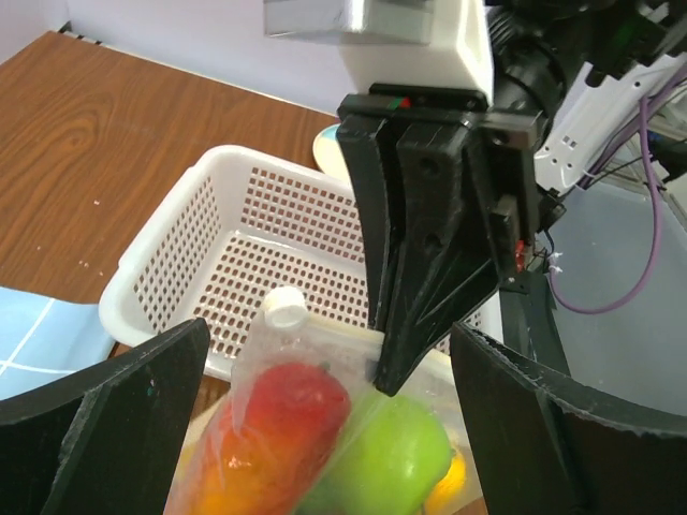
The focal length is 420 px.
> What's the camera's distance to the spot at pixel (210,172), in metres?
About 0.449 metres
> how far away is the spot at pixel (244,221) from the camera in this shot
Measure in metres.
About 0.517 metres
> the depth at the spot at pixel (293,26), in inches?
About 4.8 inches
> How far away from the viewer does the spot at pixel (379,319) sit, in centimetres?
About 18.7 centimetres
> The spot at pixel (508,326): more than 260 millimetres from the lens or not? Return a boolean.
True
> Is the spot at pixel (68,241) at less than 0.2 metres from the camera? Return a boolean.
False
